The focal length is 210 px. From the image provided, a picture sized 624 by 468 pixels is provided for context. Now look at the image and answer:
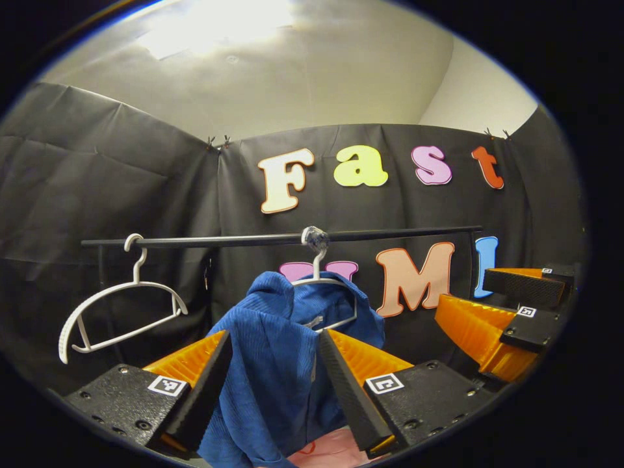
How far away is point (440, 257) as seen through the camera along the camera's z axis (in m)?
0.646

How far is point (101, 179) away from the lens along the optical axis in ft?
1.170

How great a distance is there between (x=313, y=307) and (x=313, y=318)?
0.070 ft

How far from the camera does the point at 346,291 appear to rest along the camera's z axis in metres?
0.365

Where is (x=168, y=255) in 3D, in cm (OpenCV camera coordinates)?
(-51.4, 9.1, 61.4)

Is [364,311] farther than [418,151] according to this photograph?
No

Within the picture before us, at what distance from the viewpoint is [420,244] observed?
67.5 cm

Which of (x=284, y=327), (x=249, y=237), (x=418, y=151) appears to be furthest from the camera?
(x=418, y=151)

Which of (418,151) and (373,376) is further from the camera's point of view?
(418,151)

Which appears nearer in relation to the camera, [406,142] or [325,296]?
[325,296]

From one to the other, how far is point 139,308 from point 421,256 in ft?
3.200

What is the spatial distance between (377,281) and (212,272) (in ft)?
2.292

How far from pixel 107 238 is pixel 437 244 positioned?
1070 millimetres

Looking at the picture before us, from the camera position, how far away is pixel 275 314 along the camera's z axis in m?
0.199

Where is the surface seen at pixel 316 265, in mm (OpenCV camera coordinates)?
(7, 54, 310)

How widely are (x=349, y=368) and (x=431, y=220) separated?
31.02 inches

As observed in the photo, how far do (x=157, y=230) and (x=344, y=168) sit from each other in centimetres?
77.9

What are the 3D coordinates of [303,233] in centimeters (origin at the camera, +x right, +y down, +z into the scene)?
(-1.2, -0.2, 30.9)

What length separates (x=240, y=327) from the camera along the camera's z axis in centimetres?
17.7

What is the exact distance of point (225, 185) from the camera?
3.056ft

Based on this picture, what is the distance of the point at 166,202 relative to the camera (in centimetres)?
62.9

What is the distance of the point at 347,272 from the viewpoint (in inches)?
27.43

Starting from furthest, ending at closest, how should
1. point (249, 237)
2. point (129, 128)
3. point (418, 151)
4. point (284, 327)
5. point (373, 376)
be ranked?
1. point (418, 151)
2. point (129, 128)
3. point (249, 237)
4. point (284, 327)
5. point (373, 376)
